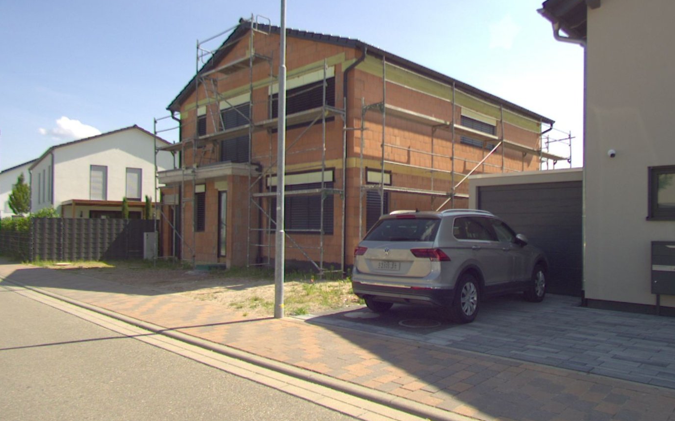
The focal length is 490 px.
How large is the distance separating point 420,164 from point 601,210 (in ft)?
22.3

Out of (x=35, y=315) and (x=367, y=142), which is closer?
(x=35, y=315)

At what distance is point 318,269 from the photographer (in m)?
11.9

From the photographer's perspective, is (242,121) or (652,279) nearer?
(652,279)

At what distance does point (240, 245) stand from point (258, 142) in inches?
127

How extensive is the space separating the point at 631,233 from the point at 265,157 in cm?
911

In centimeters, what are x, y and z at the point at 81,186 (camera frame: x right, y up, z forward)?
(-1519, 139, 3010)

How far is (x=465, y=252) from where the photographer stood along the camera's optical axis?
687 centimetres

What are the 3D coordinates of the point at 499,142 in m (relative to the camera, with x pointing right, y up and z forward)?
(5.48, 2.22, 16.33)

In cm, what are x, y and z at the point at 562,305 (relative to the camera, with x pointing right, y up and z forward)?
(404, -166, 859)

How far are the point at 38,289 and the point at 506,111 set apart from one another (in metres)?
14.6

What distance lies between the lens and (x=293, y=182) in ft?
47.2

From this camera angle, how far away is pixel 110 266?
69.7ft

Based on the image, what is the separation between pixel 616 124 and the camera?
821 cm

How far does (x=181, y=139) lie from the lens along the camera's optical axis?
19.3 metres

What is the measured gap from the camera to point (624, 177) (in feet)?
26.5

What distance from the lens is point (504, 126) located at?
18.4m

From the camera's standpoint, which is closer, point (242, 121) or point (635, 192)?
point (635, 192)

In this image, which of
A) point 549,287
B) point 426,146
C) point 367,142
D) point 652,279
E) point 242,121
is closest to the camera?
point 652,279

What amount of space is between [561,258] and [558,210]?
99cm

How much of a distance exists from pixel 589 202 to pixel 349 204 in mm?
5670

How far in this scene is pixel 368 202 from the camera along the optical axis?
13101 millimetres

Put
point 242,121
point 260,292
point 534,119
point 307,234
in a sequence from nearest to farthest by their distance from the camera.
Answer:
point 260,292 → point 307,234 → point 242,121 → point 534,119
